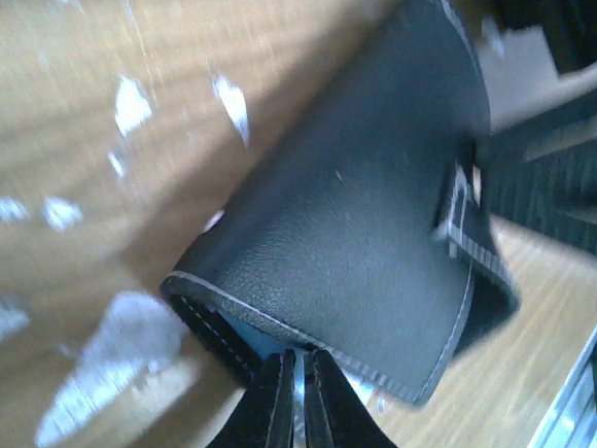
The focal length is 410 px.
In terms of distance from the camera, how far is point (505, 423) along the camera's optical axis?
0.644ft

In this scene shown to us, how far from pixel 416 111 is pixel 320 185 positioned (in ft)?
0.14

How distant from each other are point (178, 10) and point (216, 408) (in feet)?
0.30

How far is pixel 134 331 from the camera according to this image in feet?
0.27

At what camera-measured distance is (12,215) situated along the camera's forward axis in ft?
0.23

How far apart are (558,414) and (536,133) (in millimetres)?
204

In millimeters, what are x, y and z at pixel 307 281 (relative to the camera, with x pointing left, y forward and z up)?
(-2, 87, -12)

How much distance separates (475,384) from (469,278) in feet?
0.28

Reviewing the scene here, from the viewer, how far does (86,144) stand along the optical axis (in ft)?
0.25

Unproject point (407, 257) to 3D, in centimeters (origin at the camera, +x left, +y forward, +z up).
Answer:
(-2.8, 10.4, -0.9)

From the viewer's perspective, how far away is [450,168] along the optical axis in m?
0.12

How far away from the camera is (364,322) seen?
0.09 meters

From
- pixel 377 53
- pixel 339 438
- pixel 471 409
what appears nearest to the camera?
pixel 339 438

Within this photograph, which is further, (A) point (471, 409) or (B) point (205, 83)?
(A) point (471, 409)

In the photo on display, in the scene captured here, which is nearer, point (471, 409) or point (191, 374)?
point (191, 374)

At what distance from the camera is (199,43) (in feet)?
0.30

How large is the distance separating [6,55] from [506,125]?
5.18 inches

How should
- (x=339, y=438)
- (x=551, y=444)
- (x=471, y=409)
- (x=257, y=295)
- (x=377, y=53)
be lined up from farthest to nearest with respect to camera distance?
1. (x=551, y=444)
2. (x=471, y=409)
3. (x=377, y=53)
4. (x=257, y=295)
5. (x=339, y=438)

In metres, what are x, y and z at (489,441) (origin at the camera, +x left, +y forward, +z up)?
(-0.090, 0.186, -0.102)

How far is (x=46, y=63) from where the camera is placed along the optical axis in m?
0.07

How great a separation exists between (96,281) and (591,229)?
0.12 m

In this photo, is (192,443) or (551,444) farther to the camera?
(551,444)

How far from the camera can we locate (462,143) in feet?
0.41
